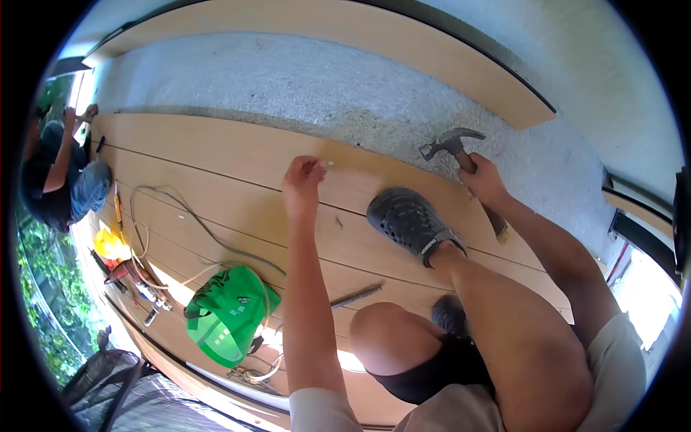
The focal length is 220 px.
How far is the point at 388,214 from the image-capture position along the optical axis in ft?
1.546

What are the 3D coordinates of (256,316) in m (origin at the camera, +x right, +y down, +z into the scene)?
(-0.247, 0.243, 0.491)

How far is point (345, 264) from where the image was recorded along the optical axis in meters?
0.568

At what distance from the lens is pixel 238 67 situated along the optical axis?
419mm

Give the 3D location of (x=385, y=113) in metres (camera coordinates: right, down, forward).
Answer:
(0.074, -0.249, 0.464)

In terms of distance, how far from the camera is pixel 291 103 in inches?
18.22

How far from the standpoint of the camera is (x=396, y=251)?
57.5 centimetres

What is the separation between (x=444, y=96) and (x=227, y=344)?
94.1 centimetres

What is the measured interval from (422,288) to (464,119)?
479mm

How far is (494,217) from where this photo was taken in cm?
41.3

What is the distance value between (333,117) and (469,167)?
0.325 metres

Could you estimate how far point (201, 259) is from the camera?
2.070 feet

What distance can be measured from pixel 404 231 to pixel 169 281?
3.216 ft

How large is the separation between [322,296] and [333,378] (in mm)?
143

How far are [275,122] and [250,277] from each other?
429mm

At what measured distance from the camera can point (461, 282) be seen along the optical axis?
0.343m

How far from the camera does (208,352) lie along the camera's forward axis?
47.2cm

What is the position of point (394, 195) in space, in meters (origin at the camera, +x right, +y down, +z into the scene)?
(0.088, -0.058, 0.474)
